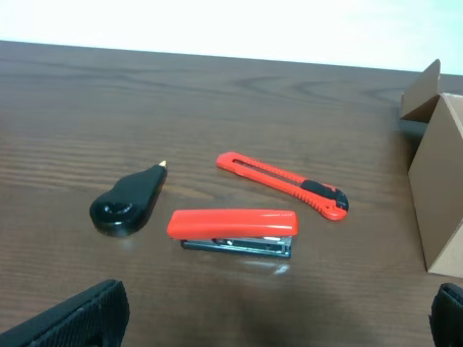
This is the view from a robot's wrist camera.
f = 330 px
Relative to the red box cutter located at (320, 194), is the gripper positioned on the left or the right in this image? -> left
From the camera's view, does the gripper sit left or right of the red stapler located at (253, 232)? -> right
